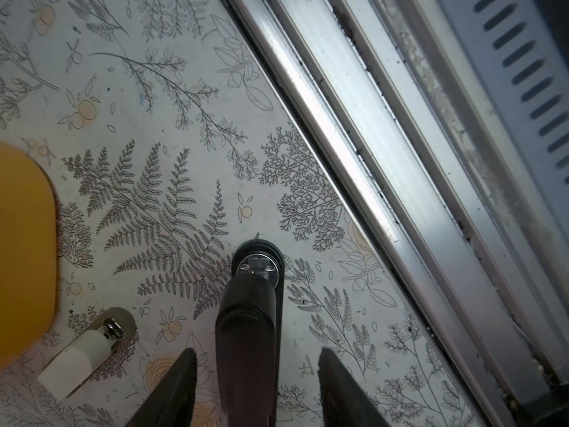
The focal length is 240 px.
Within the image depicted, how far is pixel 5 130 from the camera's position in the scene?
0.492 ft

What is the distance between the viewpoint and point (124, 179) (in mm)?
157

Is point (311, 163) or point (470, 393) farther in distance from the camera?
point (470, 393)

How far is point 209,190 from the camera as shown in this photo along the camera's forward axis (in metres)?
0.161

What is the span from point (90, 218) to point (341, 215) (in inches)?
7.03

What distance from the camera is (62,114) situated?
150mm

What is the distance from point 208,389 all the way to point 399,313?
0.155m

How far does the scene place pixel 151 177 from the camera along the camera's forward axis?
158 mm

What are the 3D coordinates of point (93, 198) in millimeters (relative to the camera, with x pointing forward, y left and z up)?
(158, 137, 10)

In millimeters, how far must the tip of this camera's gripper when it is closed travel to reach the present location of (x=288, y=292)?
81

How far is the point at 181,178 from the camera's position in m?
0.159

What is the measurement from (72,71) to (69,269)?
0.430 ft

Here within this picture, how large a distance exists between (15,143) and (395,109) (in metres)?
0.259

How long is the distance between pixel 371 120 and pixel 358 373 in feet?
0.549

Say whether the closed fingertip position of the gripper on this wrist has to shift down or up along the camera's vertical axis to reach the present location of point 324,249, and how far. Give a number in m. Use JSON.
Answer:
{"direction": "up", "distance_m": 0.031}

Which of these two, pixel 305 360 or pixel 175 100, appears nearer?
pixel 175 100

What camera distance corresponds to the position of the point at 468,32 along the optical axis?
154 mm

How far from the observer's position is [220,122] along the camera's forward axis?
0.512 feet

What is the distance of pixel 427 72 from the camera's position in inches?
6.14

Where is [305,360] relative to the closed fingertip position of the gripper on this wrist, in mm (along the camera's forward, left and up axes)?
(86, -26, -48)

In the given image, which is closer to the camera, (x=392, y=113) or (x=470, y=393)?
(x=392, y=113)

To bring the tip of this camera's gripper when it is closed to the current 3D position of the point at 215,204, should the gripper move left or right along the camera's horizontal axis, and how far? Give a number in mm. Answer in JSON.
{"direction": "left", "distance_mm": 38}

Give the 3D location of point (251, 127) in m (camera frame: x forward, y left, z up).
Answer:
(0.158, 0.022, 0.052)

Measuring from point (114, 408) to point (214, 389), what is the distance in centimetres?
8.9

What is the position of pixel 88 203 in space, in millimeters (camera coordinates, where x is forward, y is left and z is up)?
(158, 141, 7)
